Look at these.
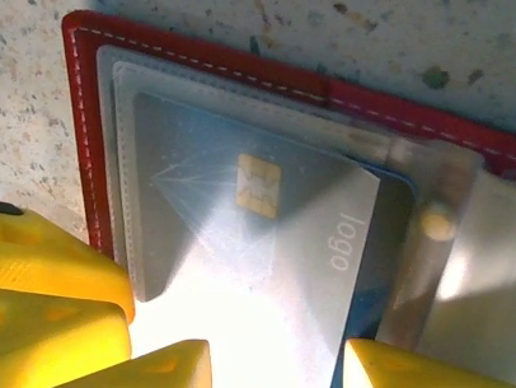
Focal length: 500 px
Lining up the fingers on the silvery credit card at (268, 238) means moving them 0.002 m left and 0.021 m up.
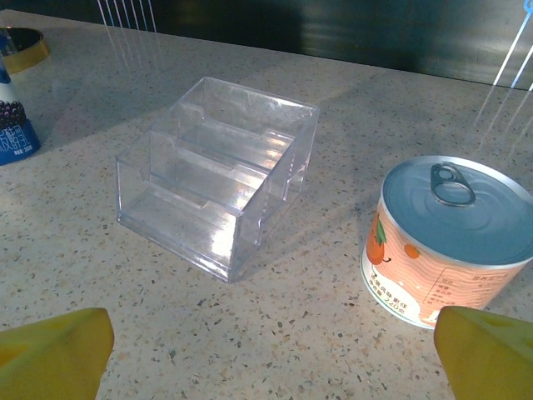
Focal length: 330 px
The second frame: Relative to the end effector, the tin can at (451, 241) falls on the right.
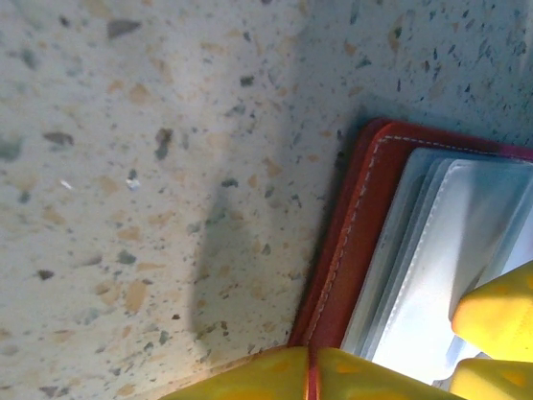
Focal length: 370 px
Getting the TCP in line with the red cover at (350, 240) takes 0.008 m right and 0.034 m up.
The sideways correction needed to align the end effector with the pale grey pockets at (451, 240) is 0.038 m right.
